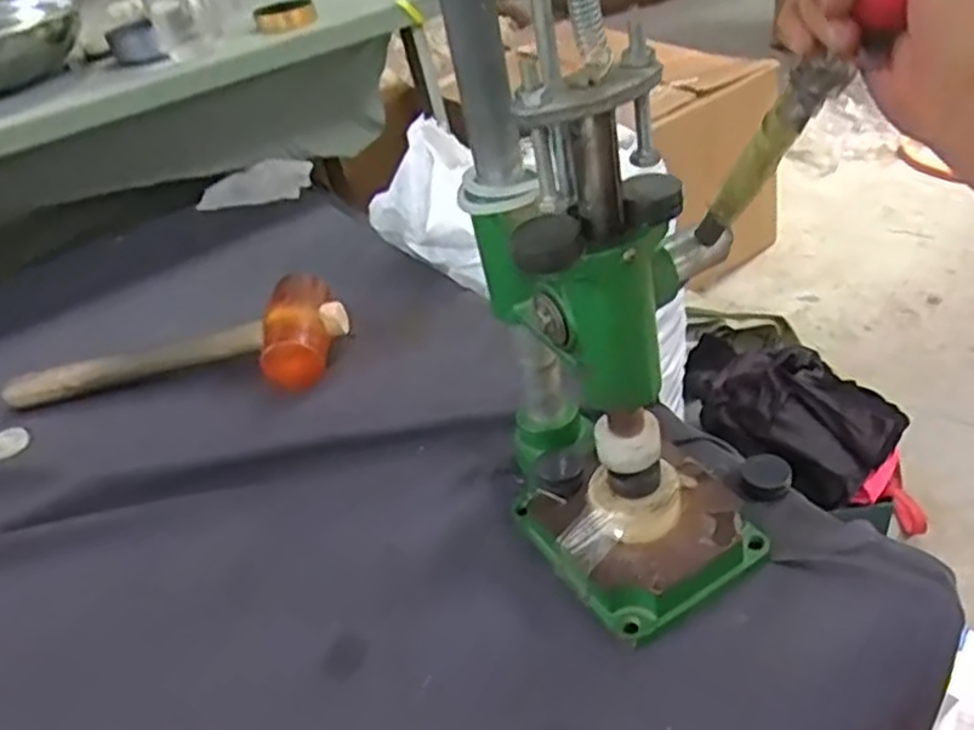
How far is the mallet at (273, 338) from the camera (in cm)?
73.4
